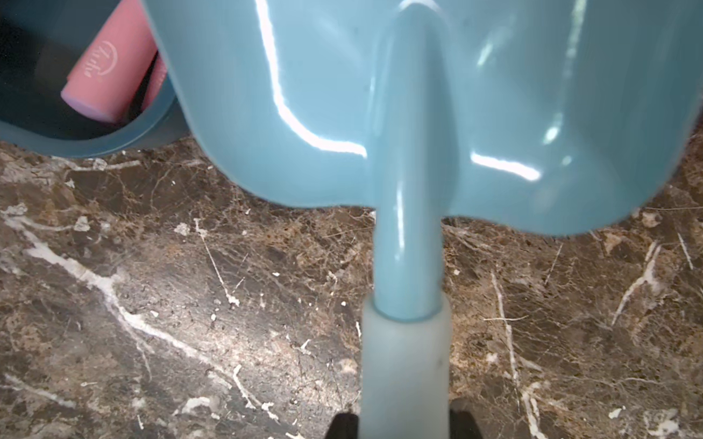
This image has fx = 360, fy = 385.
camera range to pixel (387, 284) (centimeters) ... 7.0
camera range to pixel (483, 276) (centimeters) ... 26.0
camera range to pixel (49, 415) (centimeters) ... 27.8
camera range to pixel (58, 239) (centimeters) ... 27.3
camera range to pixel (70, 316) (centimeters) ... 27.5
